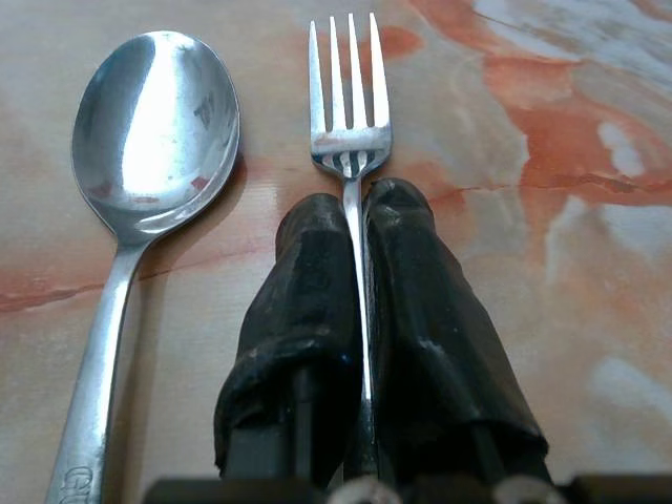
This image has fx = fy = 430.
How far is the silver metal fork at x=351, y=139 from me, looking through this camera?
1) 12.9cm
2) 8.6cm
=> 1
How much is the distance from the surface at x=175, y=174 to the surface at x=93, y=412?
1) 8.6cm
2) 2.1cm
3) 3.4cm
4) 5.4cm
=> 4
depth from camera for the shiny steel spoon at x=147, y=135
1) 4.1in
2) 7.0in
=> 1
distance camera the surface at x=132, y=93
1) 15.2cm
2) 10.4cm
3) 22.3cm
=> 2
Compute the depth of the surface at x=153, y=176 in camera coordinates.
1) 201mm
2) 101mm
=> 2
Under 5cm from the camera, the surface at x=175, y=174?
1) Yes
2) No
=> 2
